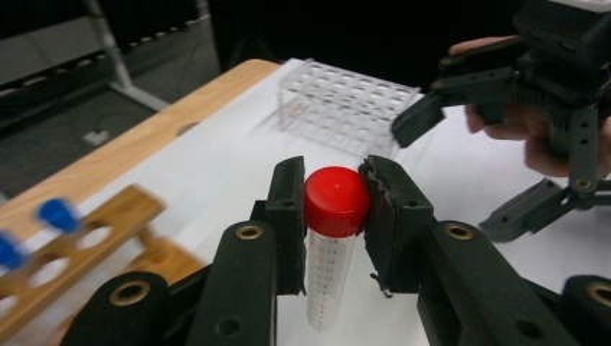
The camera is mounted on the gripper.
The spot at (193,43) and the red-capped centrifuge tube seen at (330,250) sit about 235.5 centimeters from each other.
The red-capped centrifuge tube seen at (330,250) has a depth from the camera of 9.6 centimeters.
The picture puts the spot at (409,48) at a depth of 103.4 centimeters.
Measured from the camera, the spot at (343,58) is 124.5 centimeters away.
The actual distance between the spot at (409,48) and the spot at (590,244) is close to 87.9 centimeters.
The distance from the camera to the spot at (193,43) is 213.0 centimeters.
